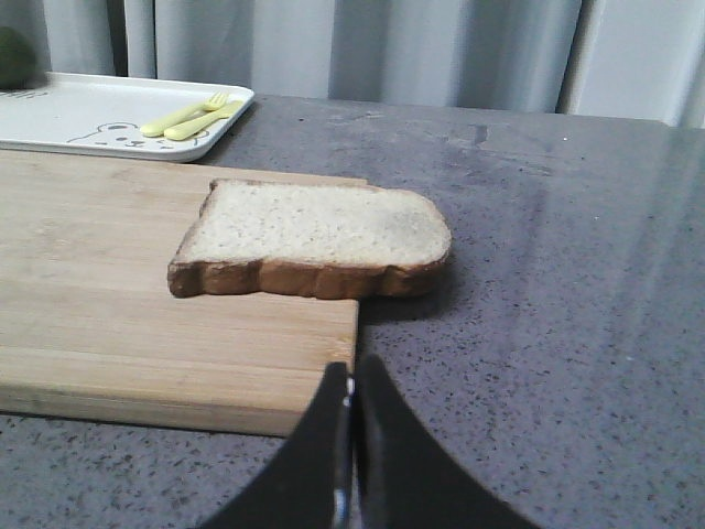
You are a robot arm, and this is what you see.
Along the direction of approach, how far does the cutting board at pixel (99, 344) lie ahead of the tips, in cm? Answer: 9.2
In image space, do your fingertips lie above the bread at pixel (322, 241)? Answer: no
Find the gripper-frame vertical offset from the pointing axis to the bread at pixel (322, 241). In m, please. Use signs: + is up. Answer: -0.020
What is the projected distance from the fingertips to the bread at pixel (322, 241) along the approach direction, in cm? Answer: 16.0
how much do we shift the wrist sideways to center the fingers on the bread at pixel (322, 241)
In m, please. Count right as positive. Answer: -0.018
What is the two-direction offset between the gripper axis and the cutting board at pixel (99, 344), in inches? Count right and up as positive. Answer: (-4.1, -1.6)
